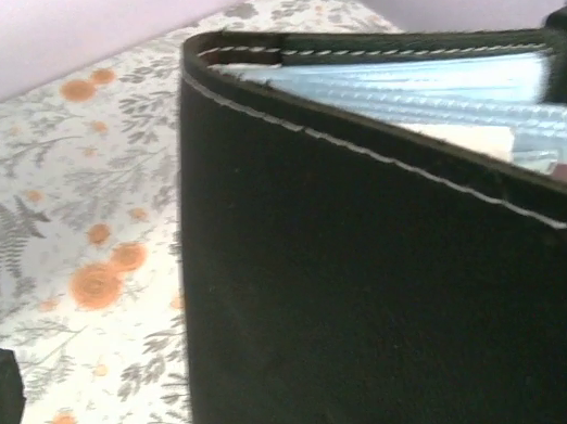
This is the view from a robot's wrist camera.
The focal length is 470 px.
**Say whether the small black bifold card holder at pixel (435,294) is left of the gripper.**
nope

